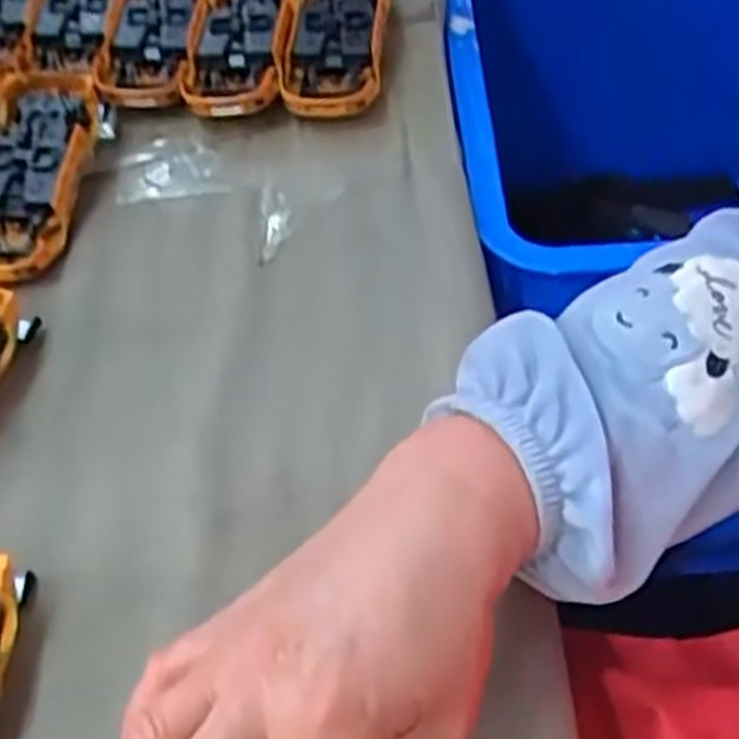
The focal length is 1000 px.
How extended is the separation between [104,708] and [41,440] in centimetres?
12.9

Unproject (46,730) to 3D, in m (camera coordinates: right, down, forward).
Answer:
(-0.115, 0.128, 0.356)

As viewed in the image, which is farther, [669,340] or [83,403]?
[83,403]

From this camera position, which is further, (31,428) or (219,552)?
(31,428)

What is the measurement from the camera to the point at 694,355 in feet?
1.13

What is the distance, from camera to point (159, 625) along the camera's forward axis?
388mm

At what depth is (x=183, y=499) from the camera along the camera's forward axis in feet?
1.36

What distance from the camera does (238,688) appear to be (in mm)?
285

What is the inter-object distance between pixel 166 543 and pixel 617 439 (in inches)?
7.37

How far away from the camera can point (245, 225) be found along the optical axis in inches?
20.47

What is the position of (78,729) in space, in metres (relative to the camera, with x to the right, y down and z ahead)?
(-0.104, 0.128, 0.357)

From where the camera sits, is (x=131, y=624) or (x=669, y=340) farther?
(x=131, y=624)

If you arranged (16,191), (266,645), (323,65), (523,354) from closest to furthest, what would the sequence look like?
(266,645)
(523,354)
(16,191)
(323,65)

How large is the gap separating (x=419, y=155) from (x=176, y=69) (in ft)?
0.50

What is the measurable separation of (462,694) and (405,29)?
17.96 inches

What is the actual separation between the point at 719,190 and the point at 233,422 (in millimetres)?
761

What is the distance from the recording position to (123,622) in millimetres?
388

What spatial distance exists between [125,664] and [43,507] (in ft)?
0.26

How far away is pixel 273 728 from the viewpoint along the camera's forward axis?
0.28 meters

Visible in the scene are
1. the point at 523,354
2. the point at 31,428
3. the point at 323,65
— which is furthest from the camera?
the point at 323,65

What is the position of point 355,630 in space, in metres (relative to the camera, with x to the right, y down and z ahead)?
(-0.004, 0.074, 0.284)

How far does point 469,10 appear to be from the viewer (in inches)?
25.99

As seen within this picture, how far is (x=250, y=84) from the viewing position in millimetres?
559
